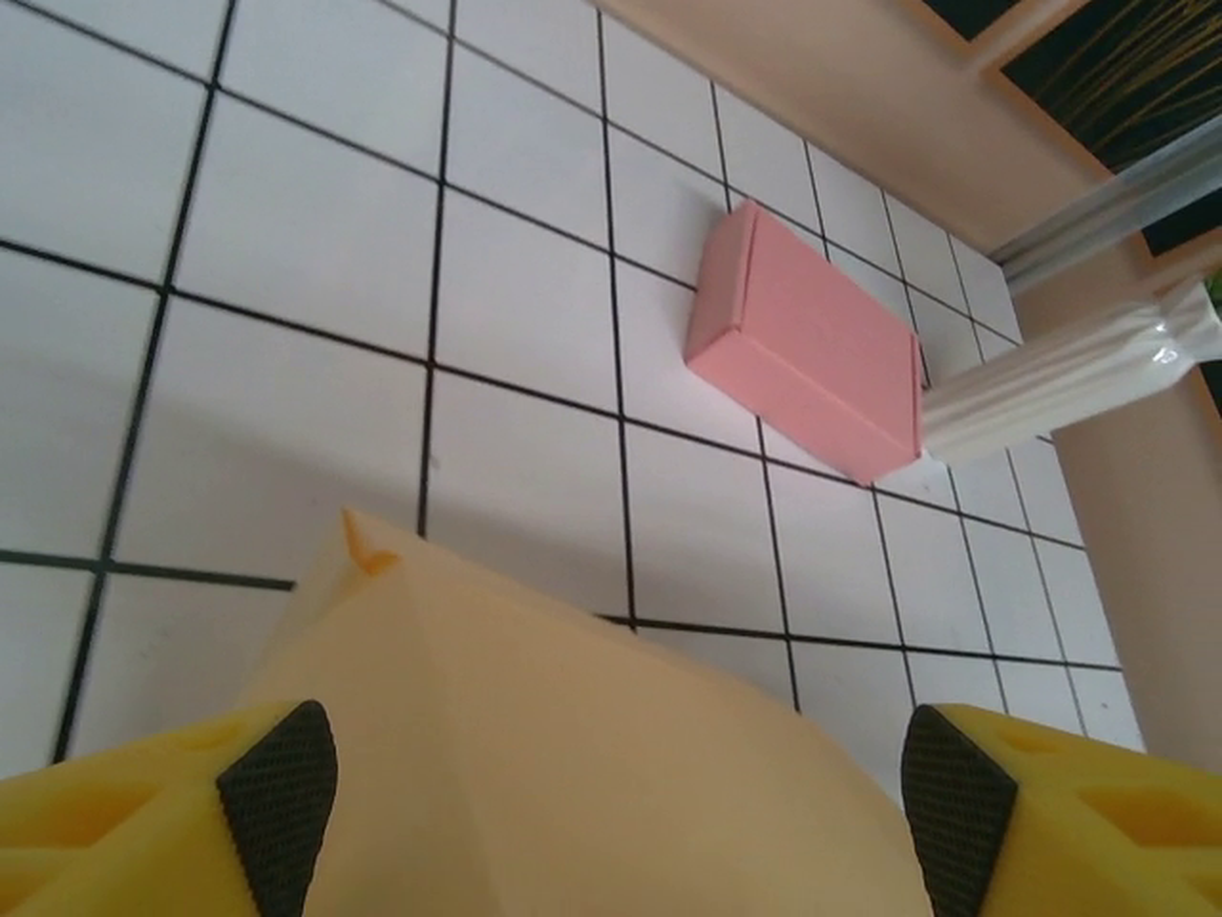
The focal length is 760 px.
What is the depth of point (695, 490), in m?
0.386
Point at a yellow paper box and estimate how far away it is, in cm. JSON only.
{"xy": [541, 765], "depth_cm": 25.5}
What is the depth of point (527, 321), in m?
0.359
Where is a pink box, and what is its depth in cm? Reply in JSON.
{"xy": [787, 335], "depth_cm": 41.0}
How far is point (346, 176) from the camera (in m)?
0.327
